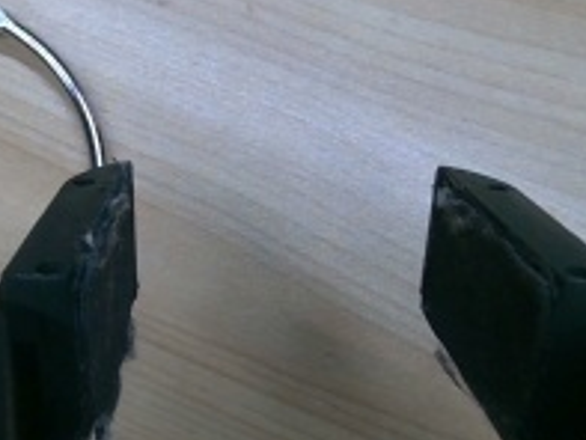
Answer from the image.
depth from camera for the spot at column 46, row 162
approximately 13.3 cm
Please estimate how far the spot at column 117, row 257 lies from the spot at column 182, row 367.
approximately 4.7 cm
What's the depth to the spot at column 578, row 28?
approximately 15.8 cm
Given 5 cm, is the spot at column 117, row 257 nearer the camera than that? (Y/N)
N
camera to the spot at column 87, row 298 distance pls
approximately 7.2 cm
